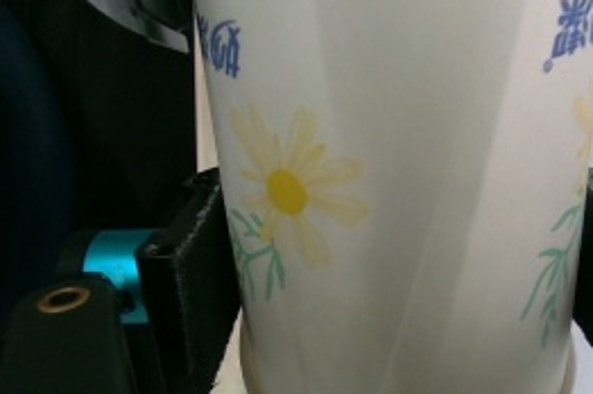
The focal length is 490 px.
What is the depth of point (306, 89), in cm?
6.5
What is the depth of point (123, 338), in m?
0.06
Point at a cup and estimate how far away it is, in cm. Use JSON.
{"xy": [401, 62], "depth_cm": 6.2}
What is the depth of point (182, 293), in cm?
7.7
